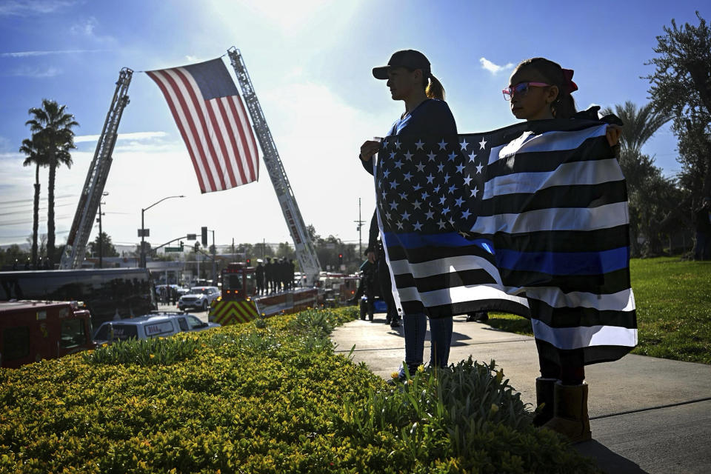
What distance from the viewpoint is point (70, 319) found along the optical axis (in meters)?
12.5

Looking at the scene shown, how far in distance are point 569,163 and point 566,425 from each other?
1189 millimetres

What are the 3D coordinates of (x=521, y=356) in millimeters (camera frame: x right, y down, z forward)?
(1445, 1044, 4586)

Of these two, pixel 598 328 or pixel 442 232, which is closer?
pixel 598 328

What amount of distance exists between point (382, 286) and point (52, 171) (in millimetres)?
43423

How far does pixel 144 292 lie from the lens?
26.2m

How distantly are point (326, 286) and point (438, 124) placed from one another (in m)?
34.2

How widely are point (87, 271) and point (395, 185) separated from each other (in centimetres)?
2128

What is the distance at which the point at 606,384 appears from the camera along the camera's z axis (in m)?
3.46

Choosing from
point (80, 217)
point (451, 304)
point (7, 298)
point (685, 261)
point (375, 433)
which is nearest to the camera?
point (375, 433)

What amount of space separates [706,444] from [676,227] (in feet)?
119

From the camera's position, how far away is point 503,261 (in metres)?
2.61

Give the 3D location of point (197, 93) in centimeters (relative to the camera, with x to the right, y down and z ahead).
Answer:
(-540, -490, 1795)

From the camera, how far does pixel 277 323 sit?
8516mm

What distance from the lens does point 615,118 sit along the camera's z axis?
2.47 meters

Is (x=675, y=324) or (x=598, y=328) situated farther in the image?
(x=675, y=324)

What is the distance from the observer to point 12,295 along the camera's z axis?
58.2 feet

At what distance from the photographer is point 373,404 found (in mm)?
2529

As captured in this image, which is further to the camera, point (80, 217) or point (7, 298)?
point (80, 217)

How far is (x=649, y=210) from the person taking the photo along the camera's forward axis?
31.9 meters

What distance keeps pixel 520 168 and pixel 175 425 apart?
224 centimetres

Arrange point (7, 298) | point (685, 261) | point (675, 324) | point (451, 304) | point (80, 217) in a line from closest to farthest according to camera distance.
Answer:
point (451, 304), point (675, 324), point (7, 298), point (685, 261), point (80, 217)

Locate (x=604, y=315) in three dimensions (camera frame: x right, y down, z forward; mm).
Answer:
(1159, 363, 2443)
